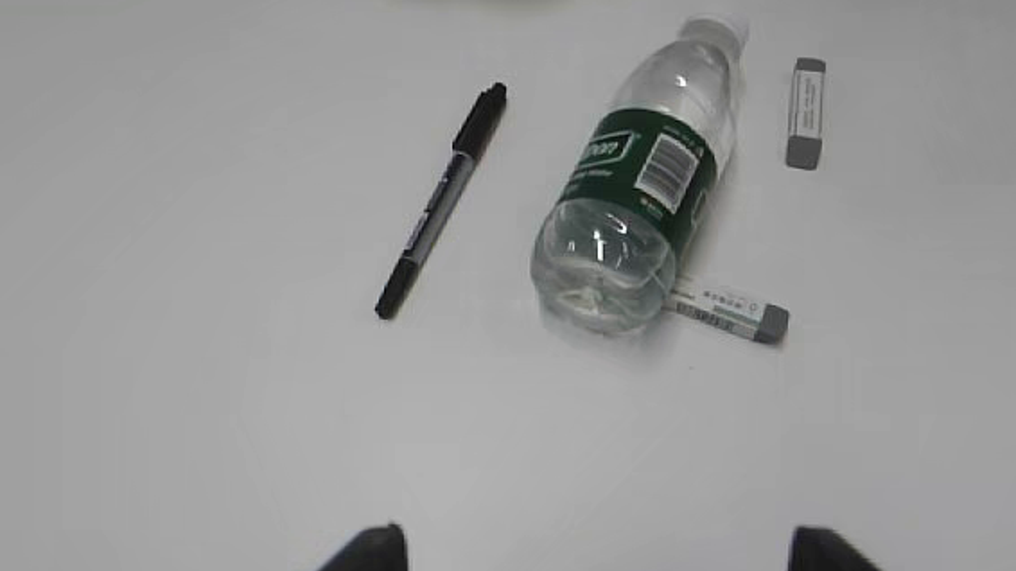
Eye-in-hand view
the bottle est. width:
5.4 cm
